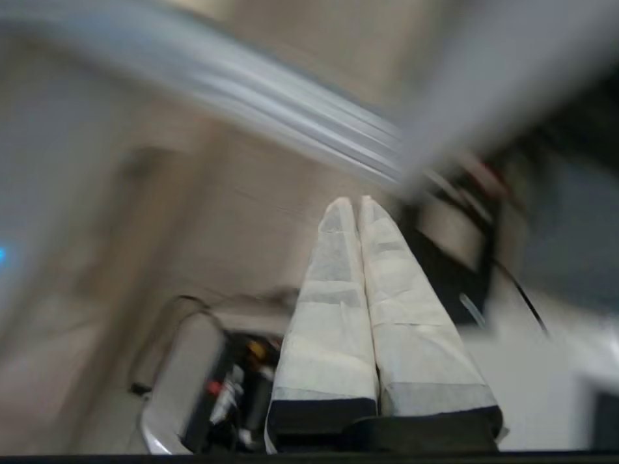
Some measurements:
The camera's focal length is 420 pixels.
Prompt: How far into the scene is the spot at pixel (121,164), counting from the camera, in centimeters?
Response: ~40.3 centimeters.

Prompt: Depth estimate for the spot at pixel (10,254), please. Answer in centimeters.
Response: ~34.7 centimeters.

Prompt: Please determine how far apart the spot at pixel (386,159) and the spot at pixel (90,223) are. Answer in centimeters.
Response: ~28.6 centimeters.

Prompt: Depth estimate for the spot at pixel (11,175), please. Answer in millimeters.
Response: ~367 millimeters.

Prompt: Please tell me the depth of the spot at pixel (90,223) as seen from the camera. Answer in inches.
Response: ~15.2 inches.

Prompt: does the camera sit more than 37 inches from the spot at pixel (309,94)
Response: No.

